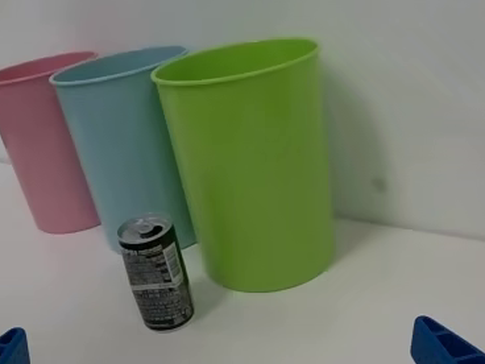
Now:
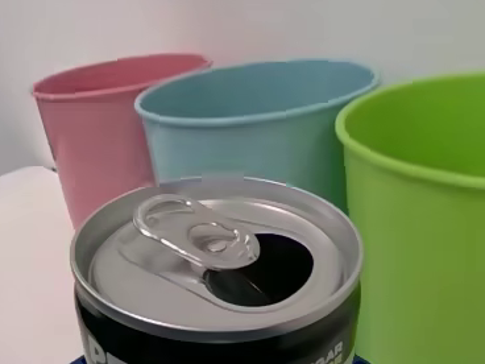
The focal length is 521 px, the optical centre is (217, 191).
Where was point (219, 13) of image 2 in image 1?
[98, 22]
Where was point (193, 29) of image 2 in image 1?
[83, 34]
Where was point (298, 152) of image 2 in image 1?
[140, 92]
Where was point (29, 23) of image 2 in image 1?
out of view
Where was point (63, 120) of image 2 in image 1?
[3, 98]
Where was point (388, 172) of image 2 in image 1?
[166, 86]
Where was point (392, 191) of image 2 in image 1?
[169, 95]
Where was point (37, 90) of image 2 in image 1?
out of view
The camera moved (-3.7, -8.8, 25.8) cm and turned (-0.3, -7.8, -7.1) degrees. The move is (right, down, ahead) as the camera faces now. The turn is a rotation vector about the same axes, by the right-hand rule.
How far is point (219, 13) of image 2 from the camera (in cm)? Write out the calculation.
Same point in image 1: (98, 22)
Lens distortion: small
Corrected for the turn = (98, 22) rotated by (0.3, 7.8, 7.1) degrees = (192, 13)
Shift in x = 192 - 219 = -27 px
Pixels from centre = 192 - 217 = -25 px
Depth = (focal length * move right - pixels from centre * move ahead) / shift = (521 * (-3.7) - (-25) * 25.8) / (-27) = (-1927.7 - (-645)) / (-27) = -1282.7 / (-27) = 47.5 cm
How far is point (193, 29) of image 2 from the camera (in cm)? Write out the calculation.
Same point in image 1: (83, 34)
Lens distortion: small
Corrected for the turn = (83, 34) rotated by (0.3, 7.8, 7.1) degrees = (176, 24)
Shift in x = 176 - 193 = -17 px
Pixels from centre = 176 - 217 = -41 px
Depth = (focal length * move right - pixels from centre * move ahead) / shift = (521 * (-3.7) - (-41) * 25.8) / (-17) = (-1927.7 - (-1057.8)) / (-17) = -869.9 / (-17) = 51.2 cm
